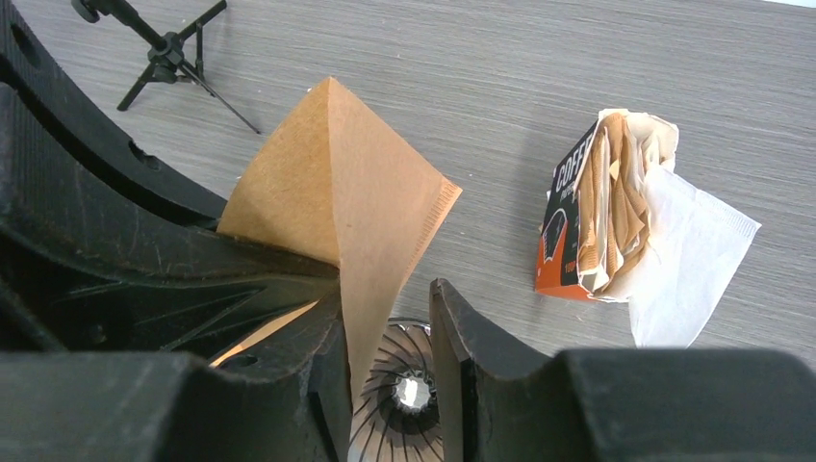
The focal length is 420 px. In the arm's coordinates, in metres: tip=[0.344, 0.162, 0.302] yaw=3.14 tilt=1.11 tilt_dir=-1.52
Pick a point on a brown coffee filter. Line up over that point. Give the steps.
Brown coffee filter: at (338, 184)
Where the gripper would land: (432, 317)
Gap right in the image ≈ -0.010 m
Gap up in the image ≈ 0.023 m
Image right, in the arm's axes = (cos(yaw), sin(yaw)) = (cos(3.14), sin(3.14)) = (-1.000, 0.002)
Image up, in the arm's axes = (-sin(yaw), cos(yaw)) = (-0.002, -1.000)
Move = gap right × image right + gap up × image up = -0.010 × (-1.000, 0.002) + 0.023 × (-0.002, -1.000) = (0.010, -0.023) m
Target = tip + move = (0.344, 0.162) + (0.010, -0.023) = (0.354, 0.139) m
Distance to move = √(0.010² + (-0.023)²) = 0.025 m
Lined up before moving (within 0.02 m)? 0.025 ≥ 0.02, so no
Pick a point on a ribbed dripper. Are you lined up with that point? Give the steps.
Ribbed dripper: at (404, 397)
Where the gripper would land: (432, 317)
Gap right in the image ≈ -0.016 m
Gap up in the image ≈ -0.061 m
Image right, in the arm's axes = (cos(yaw), sin(yaw)) = (cos(3.14), sin(3.14)) = (-1.000, 0.002)
Image up, in the arm's axes = (-sin(yaw), cos(yaw)) = (-0.002, -1.000)
Move = gap right × image right + gap up × image up = -0.016 × (-1.000, 0.002) + (-0.061) × (-0.002, -1.000) = (0.016, 0.061) m
Target = tip + move = (0.344, 0.162) + (0.016, 0.061) = (0.360, 0.223) m
Distance to move = √(0.016² + 0.061²) = 0.063 m
Lined up (within 0.02 m)? 0.063 ≥ 0.02, so no
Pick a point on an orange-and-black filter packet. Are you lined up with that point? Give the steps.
Orange-and-black filter packet: at (588, 221)
Where the gripper would land: (432, 317)
Gap right in the image ≈ 0.117 m
Gap up in the image ≈ 0.058 m
Image right, in the arm's axes = (cos(yaw), sin(yaw)) = (cos(3.14), sin(3.14)) = (-1.000, 0.002)
Image up, in the arm's axes = (-sin(yaw), cos(yaw)) = (-0.002, -1.000)
Move = gap right × image right + gap up × image up = 0.117 × (-1.000, 0.002) + 0.058 × (-0.002, -1.000) = (-0.117, -0.058) m
Target = tip + move = (0.344, 0.162) + (-0.117, -0.058) = (0.227, 0.104) m
Distance to move = √((-0.117)² + (-0.058)²) = 0.131 m
Lined up (within 0.02 m)? 0.131 ≥ 0.02, so no
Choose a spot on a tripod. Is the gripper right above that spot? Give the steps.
Tripod: at (165, 43)
Where the gripper would land: (432, 317)
Gap right in the image ≈ -0.271 m
Gap up in the image ≈ 0.283 m
Image right, in the arm's axes = (cos(yaw), sin(yaw)) = (cos(3.14), sin(3.14)) = (-1.000, 0.002)
Image up, in the arm's axes = (-sin(yaw), cos(yaw)) = (-0.002, -1.000)
Move = gap right × image right + gap up × image up = -0.271 × (-1.000, 0.002) + 0.283 × (-0.002, -1.000) = (0.270, -0.284) m
Target = tip + move = (0.344, 0.162) + (0.270, -0.284) = (0.614, -0.122) m
Distance to move = √(0.270² + (-0.284)²) = 0.392 m
Lined up (within 0.02 m)? 0.392 ≥ 0.02, so no
